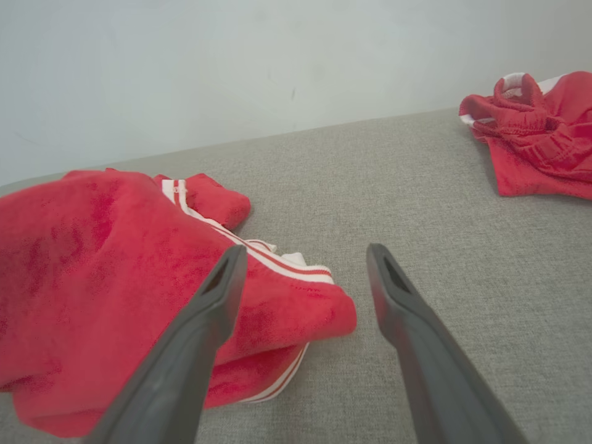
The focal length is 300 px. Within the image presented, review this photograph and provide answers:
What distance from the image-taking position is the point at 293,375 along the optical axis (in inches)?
5.99

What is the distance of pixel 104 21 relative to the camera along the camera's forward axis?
0.46 m

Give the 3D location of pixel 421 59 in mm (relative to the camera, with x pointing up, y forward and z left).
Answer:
(244, 437, -188)

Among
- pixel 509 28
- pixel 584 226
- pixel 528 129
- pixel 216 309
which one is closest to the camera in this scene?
pixel 216 309

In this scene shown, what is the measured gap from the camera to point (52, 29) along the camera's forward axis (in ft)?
1.55

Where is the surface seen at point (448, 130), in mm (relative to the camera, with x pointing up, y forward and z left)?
(93, 294, -154)

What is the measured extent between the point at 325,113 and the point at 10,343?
1.557ft

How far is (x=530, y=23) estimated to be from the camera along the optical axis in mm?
385

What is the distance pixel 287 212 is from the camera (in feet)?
0.79

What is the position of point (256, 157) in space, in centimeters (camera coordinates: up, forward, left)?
(7.0, 33.3, 4.2)

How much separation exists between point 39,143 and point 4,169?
0.470 feet

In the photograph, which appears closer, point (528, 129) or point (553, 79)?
point (528, 129)

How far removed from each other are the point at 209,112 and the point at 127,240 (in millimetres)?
445

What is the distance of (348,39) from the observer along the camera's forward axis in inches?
17.08

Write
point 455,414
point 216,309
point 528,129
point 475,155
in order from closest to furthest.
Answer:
point 455,414, point 216,309, point 528,129, point 475,155

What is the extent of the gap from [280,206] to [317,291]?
130 millimetres

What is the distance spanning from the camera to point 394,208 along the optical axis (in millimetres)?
218

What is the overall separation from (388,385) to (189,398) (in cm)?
10.7

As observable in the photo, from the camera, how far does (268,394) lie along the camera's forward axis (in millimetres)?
140

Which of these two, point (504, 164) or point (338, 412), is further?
point (504, 164)

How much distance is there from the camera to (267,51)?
45.8 cm

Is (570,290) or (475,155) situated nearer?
(570,290)

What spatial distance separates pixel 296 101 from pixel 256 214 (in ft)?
1.06
